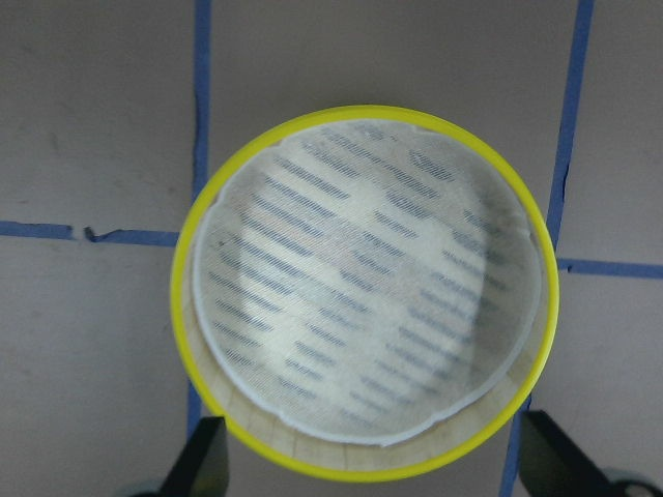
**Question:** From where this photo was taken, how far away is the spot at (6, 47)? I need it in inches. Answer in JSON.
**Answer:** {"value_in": 11.6}

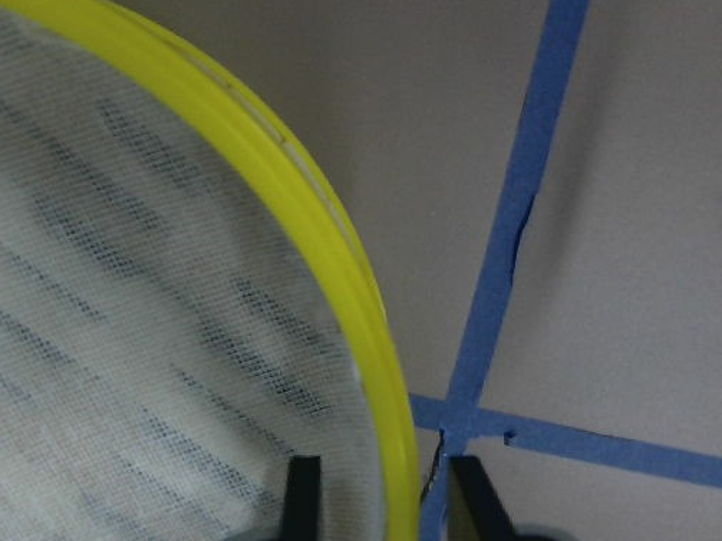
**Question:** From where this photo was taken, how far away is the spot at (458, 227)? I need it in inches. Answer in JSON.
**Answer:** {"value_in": 7.0}

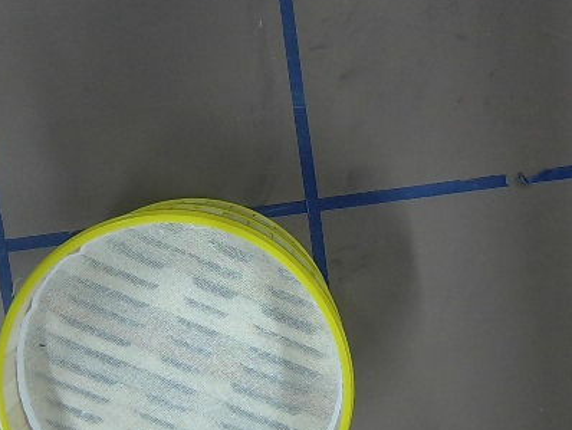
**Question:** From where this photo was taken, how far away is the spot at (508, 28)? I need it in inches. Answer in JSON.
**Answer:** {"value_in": 20.0}

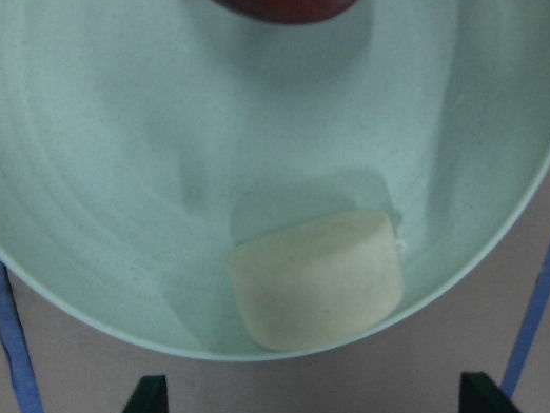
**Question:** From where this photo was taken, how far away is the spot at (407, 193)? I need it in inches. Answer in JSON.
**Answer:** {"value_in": 7.6}

